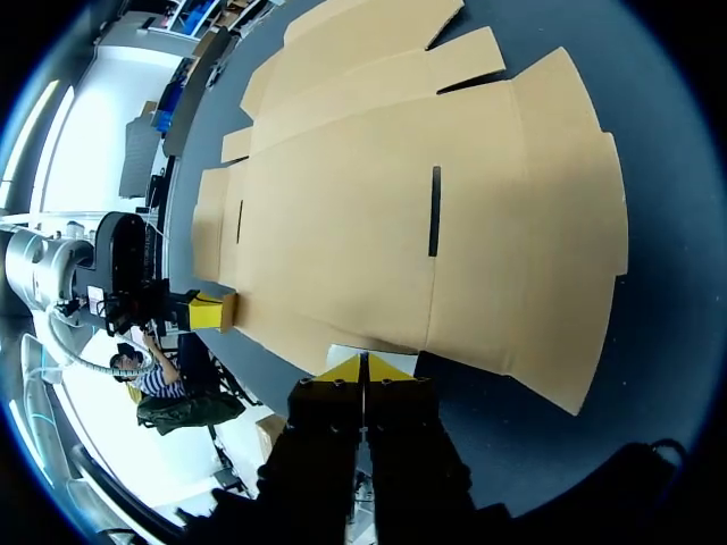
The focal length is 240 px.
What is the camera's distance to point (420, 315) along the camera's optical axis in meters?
0.111

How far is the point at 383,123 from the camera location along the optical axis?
121mm

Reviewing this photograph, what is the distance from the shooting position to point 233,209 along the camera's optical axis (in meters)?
0.222

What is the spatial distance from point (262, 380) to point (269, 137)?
0.231 meters

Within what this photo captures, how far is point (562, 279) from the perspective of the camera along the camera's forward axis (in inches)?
2.94

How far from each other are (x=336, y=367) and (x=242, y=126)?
11.56 inches

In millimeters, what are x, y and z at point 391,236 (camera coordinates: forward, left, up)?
(120, -13, 18)

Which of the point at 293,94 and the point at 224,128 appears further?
the point at 224,128

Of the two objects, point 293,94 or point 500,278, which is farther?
point 293,94

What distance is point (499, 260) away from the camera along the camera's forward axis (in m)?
0.089

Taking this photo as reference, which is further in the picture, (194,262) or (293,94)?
(194,262)

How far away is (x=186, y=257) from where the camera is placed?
0.343 m

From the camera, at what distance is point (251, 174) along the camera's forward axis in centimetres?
20.2

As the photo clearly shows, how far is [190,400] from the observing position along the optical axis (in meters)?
1.163

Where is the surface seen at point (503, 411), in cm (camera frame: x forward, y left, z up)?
(8.7, -6.6, -6.7)

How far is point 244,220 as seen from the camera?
0.675ft

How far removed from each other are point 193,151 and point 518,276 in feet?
1.956

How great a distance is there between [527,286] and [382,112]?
12.3 cm

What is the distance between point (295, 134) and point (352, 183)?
0.273 feet

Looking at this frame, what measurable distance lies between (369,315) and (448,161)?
89 mm

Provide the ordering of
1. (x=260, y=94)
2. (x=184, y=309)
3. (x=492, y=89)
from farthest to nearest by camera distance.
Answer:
1. (x=260, y=94)
2. (x=184, y=309)
3. (x=492, y=89)

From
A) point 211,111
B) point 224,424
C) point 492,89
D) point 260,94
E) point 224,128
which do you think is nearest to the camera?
point 492,89

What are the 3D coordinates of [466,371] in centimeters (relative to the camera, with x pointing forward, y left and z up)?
(9.9, -4.7, -4.7)
